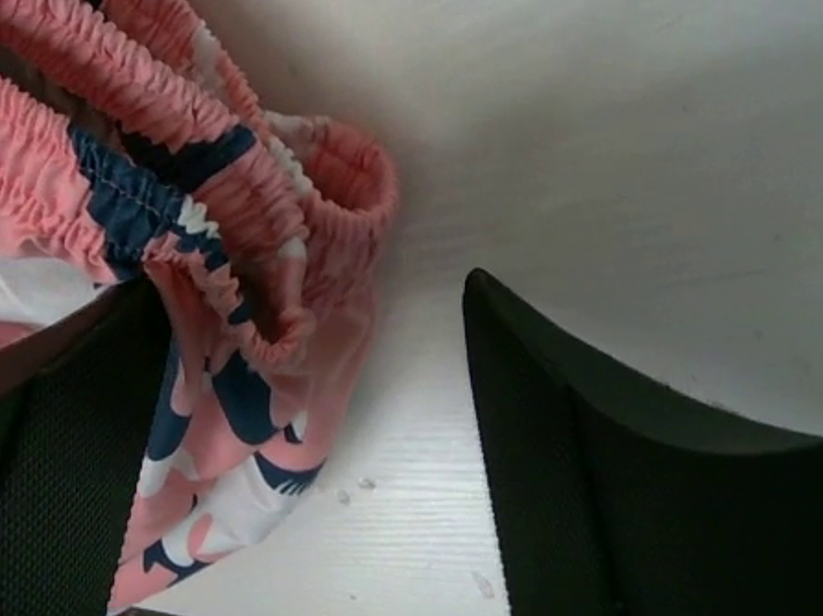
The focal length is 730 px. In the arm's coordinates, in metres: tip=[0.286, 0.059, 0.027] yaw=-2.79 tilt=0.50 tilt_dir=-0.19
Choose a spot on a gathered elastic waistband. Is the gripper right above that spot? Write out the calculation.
Gathered elastic waistband: at (32, 24)
Where the gripper would land: (316, 281)
Error right in the image ≈ -0.036 m
Error up in the image ≈ 0.058 m
Image right, in the arm's axes = (cos(yaw), sin(yaw)) = (cos(-2.79), sin(-2.79)) = (-0.939, -0.344)
Image up, in the arm's axes = (-sin(yaw), cos(yaw)) = (0.344, -0.939)
Move = error right · image right + error up · image up = -0.036 · (-0.939, -0.344) + 0.058 · (0.344, -0.939) = (0.054, -0.042) m
New position = tip + move = (0.286, 0.059) + (0.054, -0.042) = (0.340, 0.017) m
Distance to move = √(0.054² + (-0.042)²) = 0.068 m
Lined up (within 0.02 m)? 0.068 ≥ 0.02, so no
